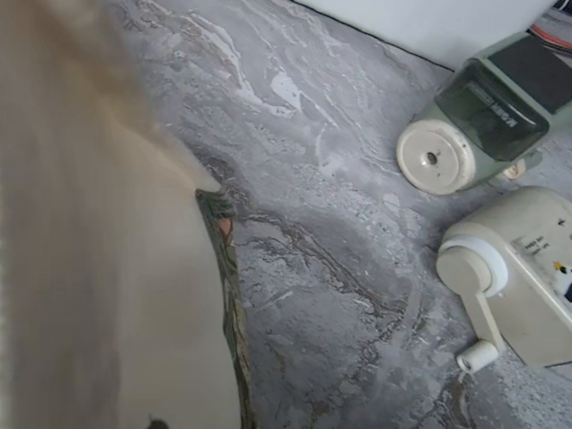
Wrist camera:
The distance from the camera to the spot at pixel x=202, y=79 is 35 cm.
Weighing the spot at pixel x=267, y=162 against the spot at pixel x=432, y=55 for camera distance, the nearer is the spot at pixel x=267, y=162.
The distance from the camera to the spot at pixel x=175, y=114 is 33 cm.
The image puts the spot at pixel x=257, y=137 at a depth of 34 cm.
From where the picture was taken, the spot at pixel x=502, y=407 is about 32 cm away.
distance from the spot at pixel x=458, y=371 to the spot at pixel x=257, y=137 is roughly 18 cm
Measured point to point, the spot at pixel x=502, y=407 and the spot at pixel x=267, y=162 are 19 cm apart.
